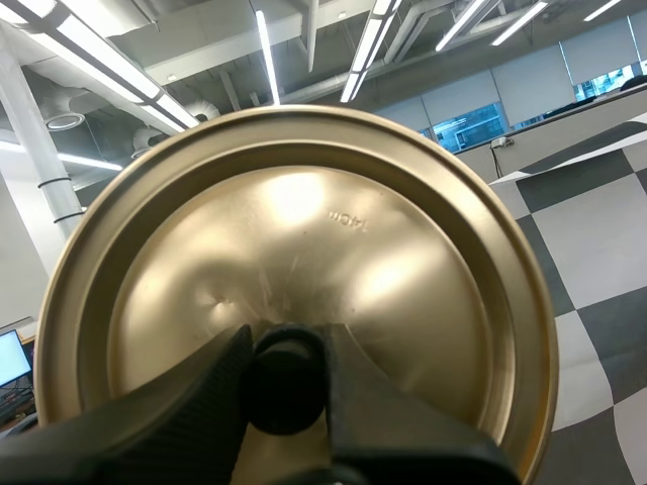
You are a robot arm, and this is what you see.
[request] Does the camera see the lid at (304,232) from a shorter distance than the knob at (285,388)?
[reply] no
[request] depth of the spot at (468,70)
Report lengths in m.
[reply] In this image, the depth of the spot at (468,70) is roughly 5.399m.
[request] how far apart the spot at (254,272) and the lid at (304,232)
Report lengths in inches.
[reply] The distance separating the spot at (254,272) and the lid at (304,232) is roughly 0.9in.
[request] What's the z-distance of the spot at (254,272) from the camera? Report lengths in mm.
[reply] From the lens, the spot at (254,272) is about 146mm away.
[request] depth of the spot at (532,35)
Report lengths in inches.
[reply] Seen from the camera, the spot at (532,35) lies at a depth of 210.3in.
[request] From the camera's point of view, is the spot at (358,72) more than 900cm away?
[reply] no
